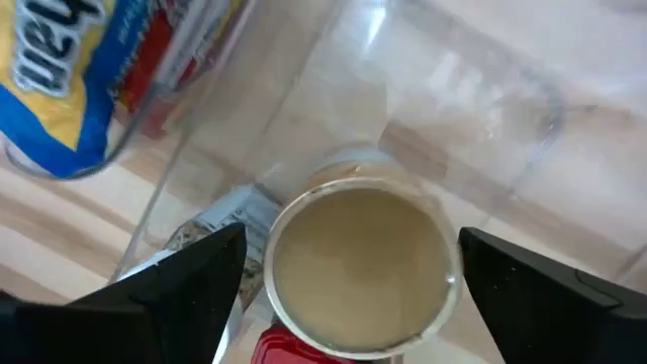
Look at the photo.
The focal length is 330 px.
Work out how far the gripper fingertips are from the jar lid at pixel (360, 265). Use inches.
0.4 inches.
